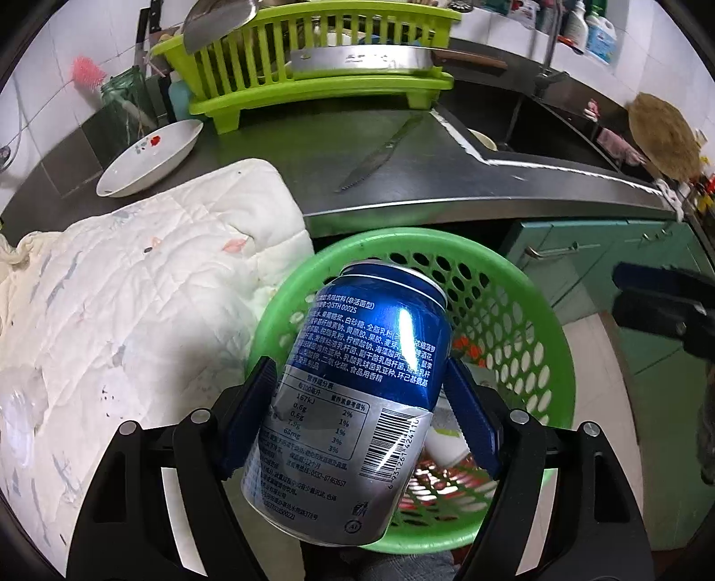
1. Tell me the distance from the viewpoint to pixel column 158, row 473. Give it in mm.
55 mm
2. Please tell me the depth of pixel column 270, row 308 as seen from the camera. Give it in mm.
209 mm
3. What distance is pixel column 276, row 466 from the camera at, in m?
0.077 m
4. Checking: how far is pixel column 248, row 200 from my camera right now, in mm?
205 mm
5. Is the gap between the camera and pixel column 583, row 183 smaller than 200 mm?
no
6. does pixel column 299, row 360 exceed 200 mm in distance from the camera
no
